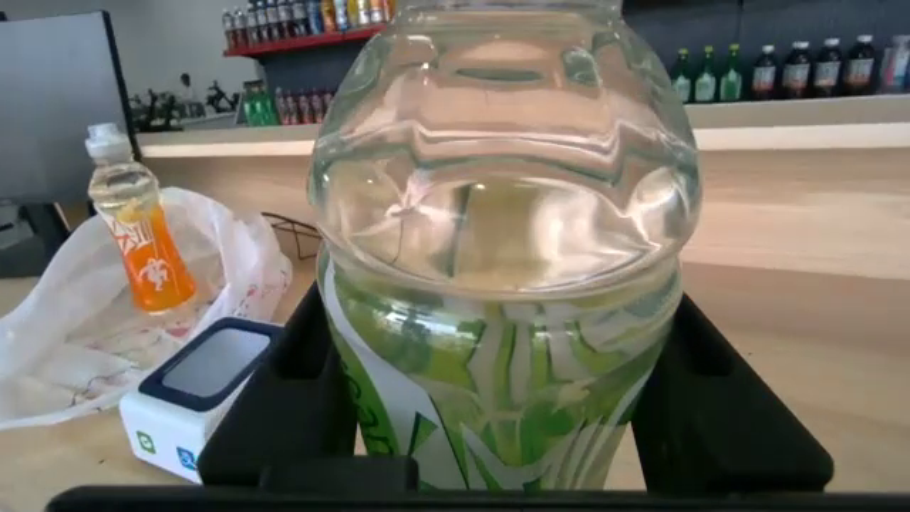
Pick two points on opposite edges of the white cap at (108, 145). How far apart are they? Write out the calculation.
Real span ~ 4.0 cm
Endpoints: (108, 123), (108, 158)
Span in the image = 158 - 123 = 35 px
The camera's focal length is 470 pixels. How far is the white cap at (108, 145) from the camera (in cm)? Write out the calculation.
Distance = focal length * real span / span in the image = 470 * 4.0 / 35 = 53.7 cm
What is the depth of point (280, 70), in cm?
212.9
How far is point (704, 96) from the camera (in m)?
1.570
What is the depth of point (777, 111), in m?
0.421
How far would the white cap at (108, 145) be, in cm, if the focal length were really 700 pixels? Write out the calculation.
Distance = focal length * real span / span in the image = 700 * 4.0 / 35 = 80.0 cm
